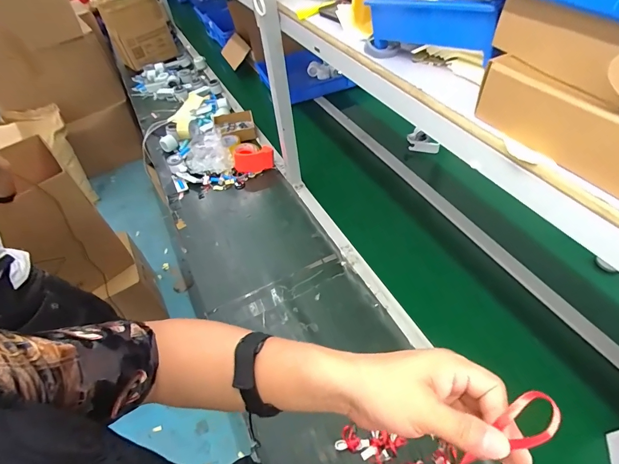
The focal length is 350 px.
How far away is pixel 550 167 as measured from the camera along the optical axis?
0.378 metres

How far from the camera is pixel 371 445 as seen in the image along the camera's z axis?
68.2 cm

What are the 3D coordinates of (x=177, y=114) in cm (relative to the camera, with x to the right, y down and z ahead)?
(-61.4, -54.8, 162.5)

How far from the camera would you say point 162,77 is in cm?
182.5

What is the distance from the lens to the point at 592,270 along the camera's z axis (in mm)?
939

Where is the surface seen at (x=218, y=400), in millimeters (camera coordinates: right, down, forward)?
(-98, 180, 373)

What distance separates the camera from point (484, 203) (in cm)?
122.0

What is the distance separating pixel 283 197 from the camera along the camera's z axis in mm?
1220

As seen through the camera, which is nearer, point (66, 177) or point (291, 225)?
point (291, 225)

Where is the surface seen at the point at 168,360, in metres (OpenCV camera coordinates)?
(-0.148, 0.135, 0.367)

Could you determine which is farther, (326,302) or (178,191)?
(178,191)

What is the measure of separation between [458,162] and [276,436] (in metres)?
1.049

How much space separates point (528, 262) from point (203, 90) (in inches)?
61.97

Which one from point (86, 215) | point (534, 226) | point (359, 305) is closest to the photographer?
point (359, 305)

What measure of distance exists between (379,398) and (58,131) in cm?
260.9

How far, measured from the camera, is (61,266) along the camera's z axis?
1385mm

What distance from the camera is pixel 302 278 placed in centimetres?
98.4

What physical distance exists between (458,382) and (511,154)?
0.868 feet

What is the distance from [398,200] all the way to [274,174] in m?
0.532

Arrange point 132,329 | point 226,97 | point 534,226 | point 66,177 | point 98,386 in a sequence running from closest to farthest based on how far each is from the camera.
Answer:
point 98,386
point 132,329
point 534,226
point 66,177
point 226,97

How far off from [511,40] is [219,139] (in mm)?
1037

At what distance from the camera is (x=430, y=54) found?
1.843 feet
